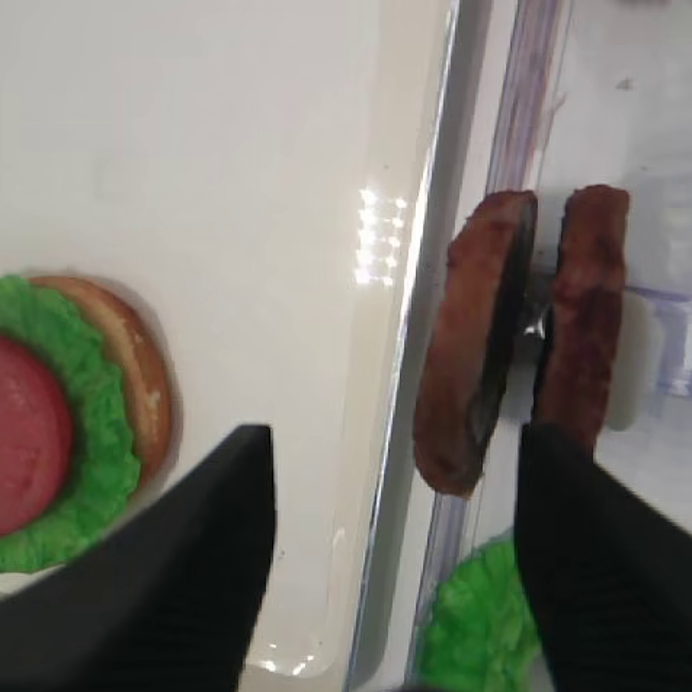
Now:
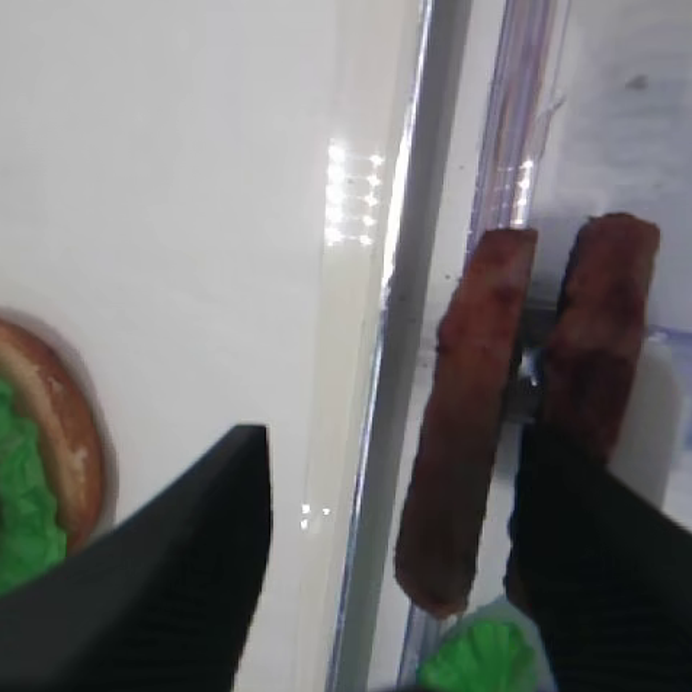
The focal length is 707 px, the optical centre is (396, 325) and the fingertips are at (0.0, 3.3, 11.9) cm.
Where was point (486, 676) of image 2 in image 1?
[495, 592]
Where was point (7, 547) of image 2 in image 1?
[89, 474]
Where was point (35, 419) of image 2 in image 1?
[120, 363]
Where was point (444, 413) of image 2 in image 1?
[452, 313]
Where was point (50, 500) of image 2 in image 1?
[128, 433]
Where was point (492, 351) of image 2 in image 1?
[489, 264]
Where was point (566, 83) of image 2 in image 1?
[566, 86]
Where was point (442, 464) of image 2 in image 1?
[451, 348]
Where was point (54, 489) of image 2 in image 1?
[132, 423]
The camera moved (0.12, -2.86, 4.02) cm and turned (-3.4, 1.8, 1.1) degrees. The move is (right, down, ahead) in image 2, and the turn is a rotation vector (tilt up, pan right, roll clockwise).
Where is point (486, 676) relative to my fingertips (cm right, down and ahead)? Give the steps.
In image 1: (495, 592)
Lens distortion: small
Corrected for the turn = (495, 592) rotated by (3.4, -1.8, -1.1) degrees = (475, 542)
Shift in y = 542 - 676 = -134 px
Pixels from centre = 542 - 325 = 217 px
Depth = (focal length * move down - pixels from centre * move ahead) / shift = (707 * (-2.86) - 217 * 4.02) / (-134) = (-2022.02 - 872.34) / (-134) = -2894.36 / (-134) = 21.6 cm
Right of the camera = (x - centre x) * depth / focal length = (486 - 396) * 21.6 / 707 = 2.7 cm
Down from the camera = (y - centre y) * depth / focal length = (676 - 325) * 21.6 / 707 = 10.7 cm
Offset = (right, down, depth) - fingertips = (2.7, 10.7, 21.6) - (0.0, 3.3, 11.9) = (2.7, 7.4, 9.7) cm
Is that point where the fingertips would close? no
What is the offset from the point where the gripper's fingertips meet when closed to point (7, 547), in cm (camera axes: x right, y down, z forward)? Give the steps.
In image 1: (89, 474)
Lens distortion: small
Corrected for the turn = (89, 474) rotated by (3.4, -1.8, -1.1) degrees = (68, 439)
Shift in y = 439 - 547 = -108 px
Pixels from centre = 439 - 325 = 114 px
Depth = (focal length * move down - pixels from centre * move ahead) / shift = (707 * (-2.86) - 114 * 4.02) / (-108) = (-2022.02 - 458.28) / (-108) = -2480.3 / (-108) = 23.0 cm
Right of the camera ≈ -12.5 cm
Down from the camera ≈ 7.1 cm
Offset = (right, down, depth) - fingertips = (-12.5, 7.1, 23.0) - (0.0, 3.3, 11.9) = (-12.5, 3.8, 11.1) cm
Is that point where the fingertips would close? no
